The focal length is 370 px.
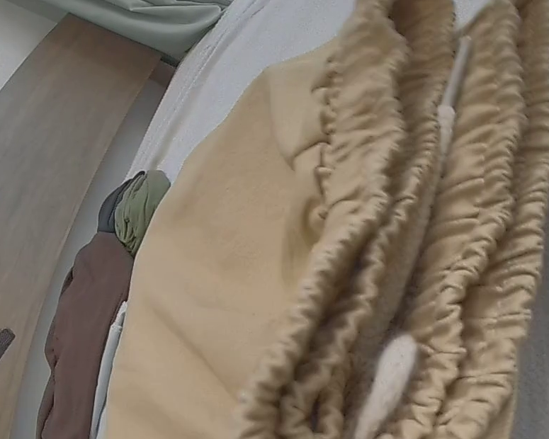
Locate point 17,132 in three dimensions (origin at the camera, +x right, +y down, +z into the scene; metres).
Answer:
(-0.742, -0.273, 0.985)

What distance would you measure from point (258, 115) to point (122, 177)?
1.07 meters

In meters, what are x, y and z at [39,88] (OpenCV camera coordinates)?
(-0.732, -0.426, 1.068)

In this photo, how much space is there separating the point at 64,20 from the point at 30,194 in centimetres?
68.0

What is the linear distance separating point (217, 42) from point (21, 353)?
82.6 centimetres

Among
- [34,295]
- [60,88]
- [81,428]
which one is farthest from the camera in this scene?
[60,88]

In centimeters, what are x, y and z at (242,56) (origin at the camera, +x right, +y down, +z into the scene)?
(-4.3, -20.1, 45.4)

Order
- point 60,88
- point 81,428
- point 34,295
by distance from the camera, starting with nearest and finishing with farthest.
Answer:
point 81,428 < point 34,295 < point 60,88

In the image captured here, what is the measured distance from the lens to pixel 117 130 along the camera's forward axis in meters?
1.16

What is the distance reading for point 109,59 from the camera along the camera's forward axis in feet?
4.07

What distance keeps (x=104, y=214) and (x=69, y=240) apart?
0.49 meters

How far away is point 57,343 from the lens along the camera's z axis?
19.45 inches

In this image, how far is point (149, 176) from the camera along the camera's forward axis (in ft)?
1.68

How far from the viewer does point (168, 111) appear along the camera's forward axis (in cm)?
85.1

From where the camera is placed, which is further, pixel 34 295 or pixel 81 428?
pixel 34 295

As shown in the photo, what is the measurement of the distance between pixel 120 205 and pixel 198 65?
44.1 cm

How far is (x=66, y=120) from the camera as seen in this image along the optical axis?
108.2 centimetres

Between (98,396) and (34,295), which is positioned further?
(34,295)

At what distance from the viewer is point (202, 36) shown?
1214 mm

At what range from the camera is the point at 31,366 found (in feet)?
2.56

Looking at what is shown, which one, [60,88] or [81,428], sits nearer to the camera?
[81,428]

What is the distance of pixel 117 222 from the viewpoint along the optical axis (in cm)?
51.5

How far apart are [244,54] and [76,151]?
824 mm
